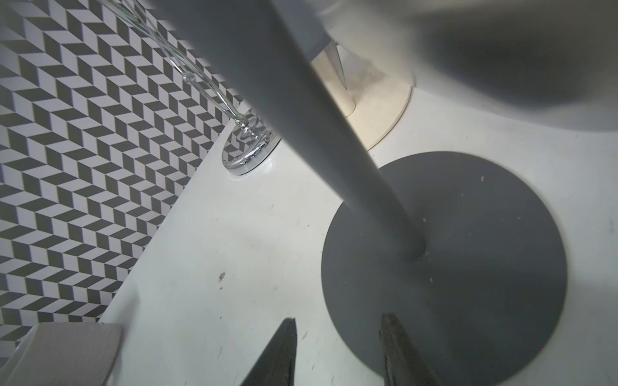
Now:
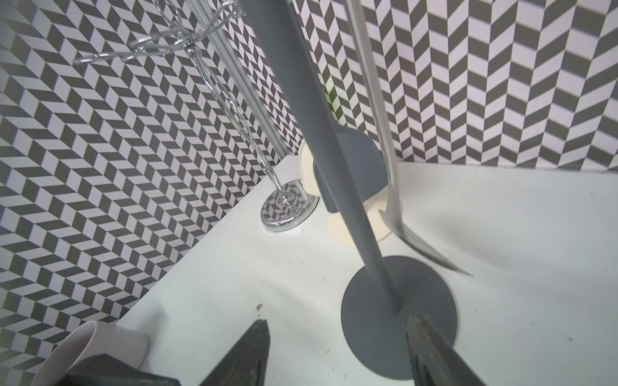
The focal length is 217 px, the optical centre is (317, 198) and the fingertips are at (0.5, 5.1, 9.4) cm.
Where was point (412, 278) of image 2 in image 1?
[444, 184]
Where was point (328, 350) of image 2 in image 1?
[305, 334]
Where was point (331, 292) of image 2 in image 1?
[308, 240]
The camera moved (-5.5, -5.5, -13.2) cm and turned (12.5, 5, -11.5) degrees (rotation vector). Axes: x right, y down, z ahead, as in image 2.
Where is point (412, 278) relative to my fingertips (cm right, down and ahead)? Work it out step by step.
Match in image 1: (444, 184)
Lens distortion: small, but non-square pixels can throw off triangulation
Estimated depth ≈ 28.7 cm
Right of the camera ≈ 12.5 cm
Down from the camera ≈ 9.7 cm
From the fingertips = (right, down, depth) - fingertips = (12.5, 9.7, 28.7) - (0.5, 5.1, 9.4) = (12.0, 4.6, 19.3) cm
Between the fingers? no
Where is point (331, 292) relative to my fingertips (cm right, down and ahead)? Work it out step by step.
Match in image 1: (308, 240)
Lens distortion: small
With the camera's turn undone = (308, 240) rotated by (-12.5, -5, 11.5) degrees = (274, 288)
Parallax in x = 274 - 331 = -57 px
Pixels from centre = 274 - 317 = -43 px
Depth = (focal length × move right - pixels from centre × move ahead) / parallax = (217 × (-5.5) - (-43) × (-13.2)) / (-57) = (-1193.5 - 567.6) / (-57) = -1761.1 / (-57) = 30.9 cm
Right of the camera ≈ 1.9 cm
Down from the camera ≈ 12.4 cm
From the fingertips = (right, down, depth) - fingertips = (1.9, 12.4, 30.9) - (0.5, 5.1, 9.4) = (1.4, 7.3, 21.5) cm
Between the fingers? no
